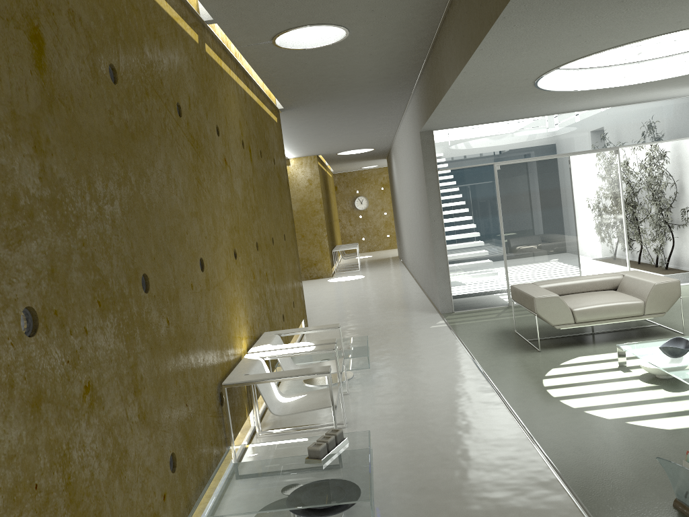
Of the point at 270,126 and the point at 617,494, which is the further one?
the point at 270,126

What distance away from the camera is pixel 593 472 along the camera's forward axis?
11.3 feet

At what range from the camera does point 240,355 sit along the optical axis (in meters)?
4.63

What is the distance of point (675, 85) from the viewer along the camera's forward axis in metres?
7.29

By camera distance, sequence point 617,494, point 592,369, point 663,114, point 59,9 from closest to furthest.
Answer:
point 59,9, point 617,494, point 592,369, point 663,114

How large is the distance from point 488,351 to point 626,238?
364 cm

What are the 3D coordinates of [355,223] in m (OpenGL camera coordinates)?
(0.44, 1.39, -23.91)

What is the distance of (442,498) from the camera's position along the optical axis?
337 cm

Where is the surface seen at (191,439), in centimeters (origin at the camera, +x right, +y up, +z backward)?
(-84, -99, -326)

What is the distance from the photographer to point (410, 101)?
31.2 ft

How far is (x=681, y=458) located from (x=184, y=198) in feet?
11.0

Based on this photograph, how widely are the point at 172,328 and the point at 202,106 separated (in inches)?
76.6

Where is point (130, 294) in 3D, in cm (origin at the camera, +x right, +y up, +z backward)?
(-96, -16, -269)

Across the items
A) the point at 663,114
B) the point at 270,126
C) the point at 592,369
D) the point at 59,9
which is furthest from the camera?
the point at 663,114

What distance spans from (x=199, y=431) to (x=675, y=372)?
340cm

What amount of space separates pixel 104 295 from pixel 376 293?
9612 millimetres

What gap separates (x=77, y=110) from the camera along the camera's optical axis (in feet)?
7.85

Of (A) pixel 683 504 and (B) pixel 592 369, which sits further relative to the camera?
(B) pixel 592 369

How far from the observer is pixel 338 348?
6.01 m

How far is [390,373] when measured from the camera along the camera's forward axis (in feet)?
19.9

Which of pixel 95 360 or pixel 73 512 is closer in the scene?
pixel 73 512

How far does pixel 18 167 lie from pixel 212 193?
2.47m

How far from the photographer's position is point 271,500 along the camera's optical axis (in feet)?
9.72
